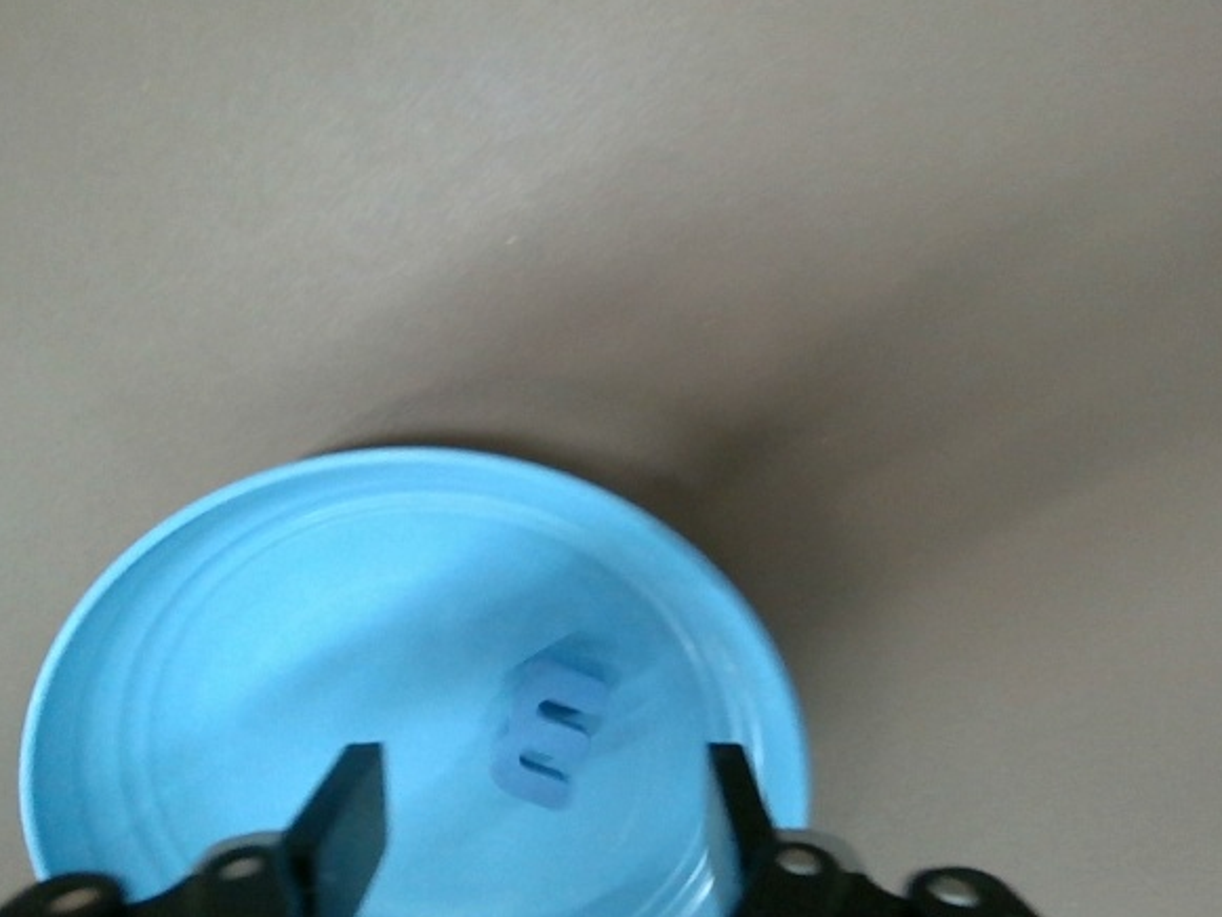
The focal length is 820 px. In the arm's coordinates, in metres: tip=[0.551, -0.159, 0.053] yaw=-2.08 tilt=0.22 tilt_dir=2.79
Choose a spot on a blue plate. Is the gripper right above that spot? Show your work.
Blue plate: pixel (474, 610)
Going straight down, the gripper lands at: (548, 649)
Gap right in the picture ≈ -0.019 m
Gap up in the picture ≈ 0.011 m
Picture right, in the arm's axes = (cos(yaw), sin(yaw)) = (cos(-2.08), sin(-2.08)) = (-0.487, -0.873)
Picture up, in the arm's axes = (-sin(yaw), cos(yaw)) = (0.873, -0.487)
Move = gap right · picture right + gap up · picture up = -0.019 · (-0.487, -0.873) + 0.011 · (0.873, -0.487) = (0.019, 0.011) m
Goal = tip + move = (0.551, -0.159) + (0.019, 0.011) = (0.570, -0.148) m
Length of the move = √(0.019² + 0.011²) = 0.022 m
Lined up (within 0.02 m)? 0.022 ≥ 0.02, so no
